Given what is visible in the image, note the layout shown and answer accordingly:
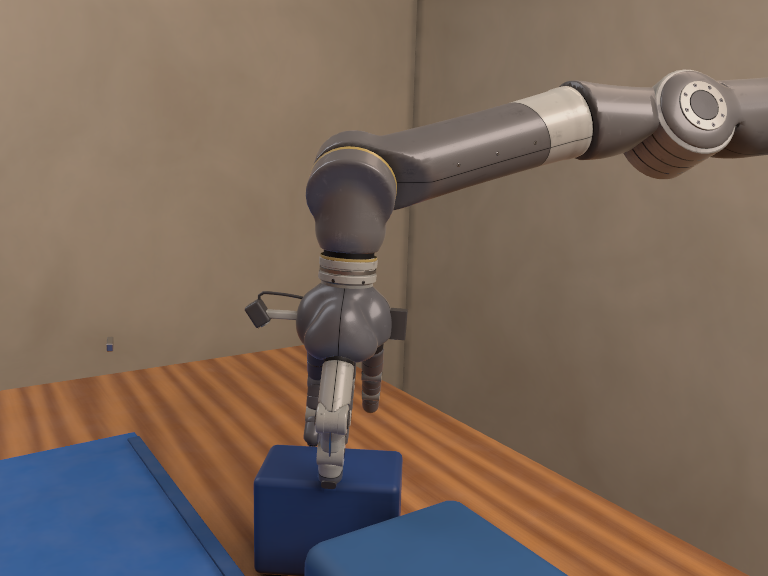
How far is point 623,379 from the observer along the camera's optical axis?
84.68 inches

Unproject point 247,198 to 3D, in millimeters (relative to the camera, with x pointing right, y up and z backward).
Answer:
(-503, 330, -2579)

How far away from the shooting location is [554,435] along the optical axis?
2.413 metres

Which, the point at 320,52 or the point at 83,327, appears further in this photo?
the point at 320,52

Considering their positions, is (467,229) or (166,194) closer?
(166,194)

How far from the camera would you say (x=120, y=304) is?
94.32 inches

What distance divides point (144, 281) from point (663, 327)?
169.3cm

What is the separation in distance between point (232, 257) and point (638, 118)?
2016 mm

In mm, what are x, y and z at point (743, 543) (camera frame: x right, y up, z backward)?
(963, -684, -1874)

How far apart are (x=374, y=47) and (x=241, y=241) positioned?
931mm

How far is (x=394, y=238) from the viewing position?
9.786 ft

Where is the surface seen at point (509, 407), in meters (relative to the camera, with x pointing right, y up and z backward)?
(0.465, -0.442, -2.589)

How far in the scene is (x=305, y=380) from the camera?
132.2 centimetres

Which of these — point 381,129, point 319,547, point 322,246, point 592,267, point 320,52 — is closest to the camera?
point 319,547

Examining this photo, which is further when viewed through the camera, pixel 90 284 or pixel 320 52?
pixel 320 52

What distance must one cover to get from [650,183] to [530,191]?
1.554ft

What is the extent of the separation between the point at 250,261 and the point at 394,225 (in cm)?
66.3

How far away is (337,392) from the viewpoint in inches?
26.31

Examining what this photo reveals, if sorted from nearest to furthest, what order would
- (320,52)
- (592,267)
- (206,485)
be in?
(206,485), (592,267), (320,52)

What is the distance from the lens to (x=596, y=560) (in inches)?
30.54

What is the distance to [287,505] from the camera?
70.9cm

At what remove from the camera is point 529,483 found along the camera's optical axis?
947mm

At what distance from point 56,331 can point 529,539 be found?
194.3 cm
